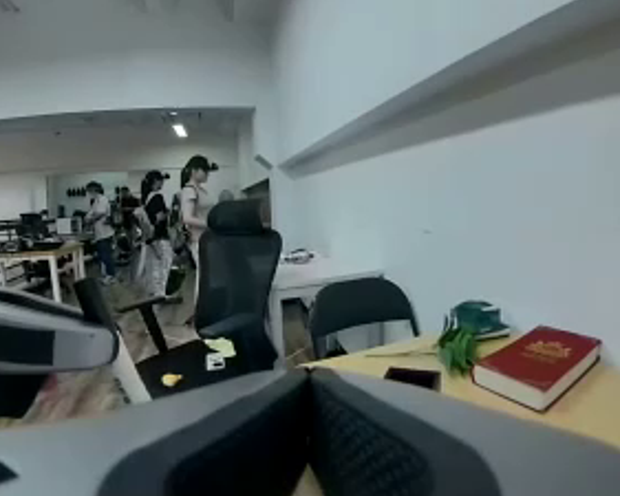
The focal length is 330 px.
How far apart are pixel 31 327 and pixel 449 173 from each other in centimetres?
118.9

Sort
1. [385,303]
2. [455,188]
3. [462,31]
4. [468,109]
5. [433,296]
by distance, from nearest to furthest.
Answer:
[462,31] → [468,109] → [455,188] → [433,296] → [385,303]

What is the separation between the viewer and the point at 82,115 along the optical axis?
2.932 meters

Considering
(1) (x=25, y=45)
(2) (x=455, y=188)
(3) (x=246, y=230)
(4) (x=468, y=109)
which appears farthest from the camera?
(1) (x=25, y=45)

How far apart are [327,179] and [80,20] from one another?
10.680 ft

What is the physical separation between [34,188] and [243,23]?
3.812 metres

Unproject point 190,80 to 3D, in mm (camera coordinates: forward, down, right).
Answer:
(3097, -1733, -1259)

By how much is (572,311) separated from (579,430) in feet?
1.123

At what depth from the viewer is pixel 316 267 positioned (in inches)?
72.45

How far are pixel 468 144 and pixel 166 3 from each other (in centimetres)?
362.1

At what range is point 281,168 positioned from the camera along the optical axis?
336.9 centimetres

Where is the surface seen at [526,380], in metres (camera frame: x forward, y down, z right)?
(0.559, 0.261, 0.408)

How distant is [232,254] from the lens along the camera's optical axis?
5.188 feet

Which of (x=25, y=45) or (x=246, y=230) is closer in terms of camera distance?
(x=246, y=230)

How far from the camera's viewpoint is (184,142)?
14.727ft

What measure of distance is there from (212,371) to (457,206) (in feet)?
3.876

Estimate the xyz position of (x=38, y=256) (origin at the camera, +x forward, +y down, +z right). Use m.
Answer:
(2.835, 0.155, -2.729)

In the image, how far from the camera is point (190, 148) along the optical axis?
14.751ft

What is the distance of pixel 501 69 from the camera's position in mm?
786

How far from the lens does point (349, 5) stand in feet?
4.375

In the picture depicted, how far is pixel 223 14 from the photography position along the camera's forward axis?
10.202 feet

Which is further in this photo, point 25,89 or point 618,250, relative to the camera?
point 25,89

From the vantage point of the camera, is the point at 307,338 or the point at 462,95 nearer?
the point at 462,95
